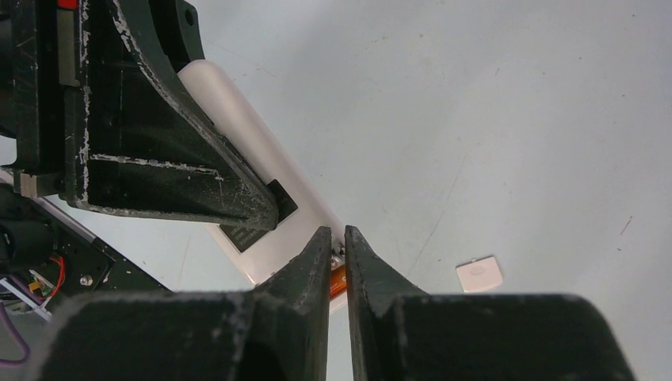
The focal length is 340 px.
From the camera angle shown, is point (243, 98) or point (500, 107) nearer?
point (243, 98)

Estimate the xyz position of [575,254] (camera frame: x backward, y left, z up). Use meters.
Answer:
(-0.407, -0.286, -0.075)

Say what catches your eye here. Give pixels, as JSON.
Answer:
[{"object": "orange-red battery", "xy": [337, 279]}]

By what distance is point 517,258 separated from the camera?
41.2cm

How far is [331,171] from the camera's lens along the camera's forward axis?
1.426 ft

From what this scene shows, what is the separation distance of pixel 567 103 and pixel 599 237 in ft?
0.547

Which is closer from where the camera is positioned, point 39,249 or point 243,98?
point 243,98

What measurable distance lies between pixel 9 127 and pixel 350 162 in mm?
325

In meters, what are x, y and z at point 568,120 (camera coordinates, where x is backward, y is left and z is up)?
(-0.413, -0.281, 0.088)

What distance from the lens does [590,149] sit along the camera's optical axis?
1.345 feet

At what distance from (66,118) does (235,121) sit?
0.064m

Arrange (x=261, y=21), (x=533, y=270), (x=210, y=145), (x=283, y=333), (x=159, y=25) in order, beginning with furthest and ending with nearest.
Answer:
(x=261, y=21), (x=533, y=270), (x=159, y=25), (x=210, y=145), (x=283, y=333)

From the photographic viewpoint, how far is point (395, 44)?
0.434 meters

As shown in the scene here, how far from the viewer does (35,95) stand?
0.420 ft

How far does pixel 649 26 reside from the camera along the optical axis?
0.410 meters

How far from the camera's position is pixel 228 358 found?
0.101 feet

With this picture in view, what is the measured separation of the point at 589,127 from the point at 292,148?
0.366 metres

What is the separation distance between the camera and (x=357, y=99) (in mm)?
435
